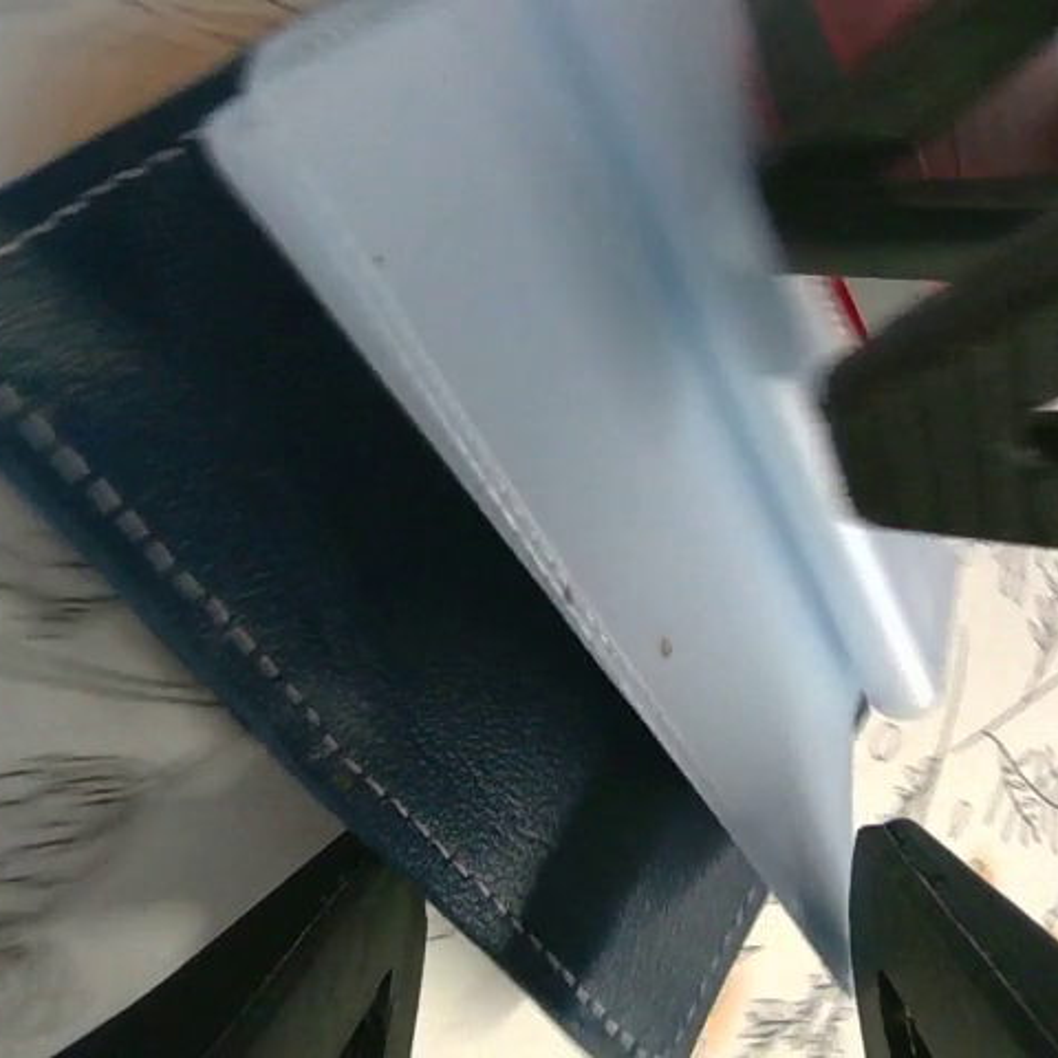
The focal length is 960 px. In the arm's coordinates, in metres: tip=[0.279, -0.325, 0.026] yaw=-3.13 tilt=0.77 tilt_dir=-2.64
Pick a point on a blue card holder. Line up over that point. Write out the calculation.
Blue card holder: pixel (95, 320)
Spot straight below the gripper: (604, 851)
Error right in the image ≈ -0.044 m
Error up in the image ≈ 0.053 m
Image right, in the arm's axes = (cos(yaw), sin(yaw)) = (cos(-3.13), sin(-3.13)) = (-1.000, -0.012)
Image up, in the arm's axes = (-sin(yaw), cos(yaw)) = (0.012, -1.000)
Move = error right * image right + error up * image up = -0.044 * (-1.000, -0.012) + 0.053 * (0.012, -1.000) = (0.045, -0.052) m
Target = tip + move = (0.279, -0.325) + (0.045, -0.052) = (0.324, -0.377) m
Distance to move = sqrt(0.045^2 + (-0.052)^2) = 0.069 m
Lined up before the move (within 0.02 m)? 0.069 >= 0.02, so no
